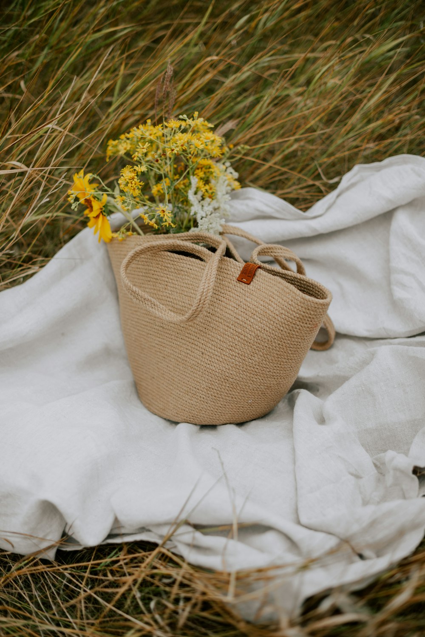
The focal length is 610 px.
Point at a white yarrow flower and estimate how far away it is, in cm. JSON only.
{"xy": [214, 206], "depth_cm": 107.6}
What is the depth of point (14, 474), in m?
0.920
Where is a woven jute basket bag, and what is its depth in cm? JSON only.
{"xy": [215, 323], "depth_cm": 99.3}
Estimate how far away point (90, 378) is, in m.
1.155
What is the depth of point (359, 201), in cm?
117.5
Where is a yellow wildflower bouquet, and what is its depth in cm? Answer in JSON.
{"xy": [161, 181], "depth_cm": 110.2}
